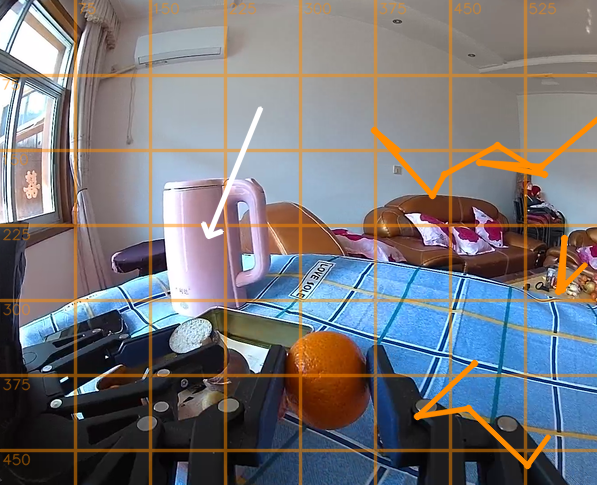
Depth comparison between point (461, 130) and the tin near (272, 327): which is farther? Point (461, 130)
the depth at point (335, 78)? 7.6 feet
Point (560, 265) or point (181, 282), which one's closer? Point (181, 282)
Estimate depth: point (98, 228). 6.3 feet
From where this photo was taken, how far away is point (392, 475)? 0.5 feet
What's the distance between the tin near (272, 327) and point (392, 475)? 0.7 feet
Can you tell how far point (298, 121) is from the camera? 7.6 feet
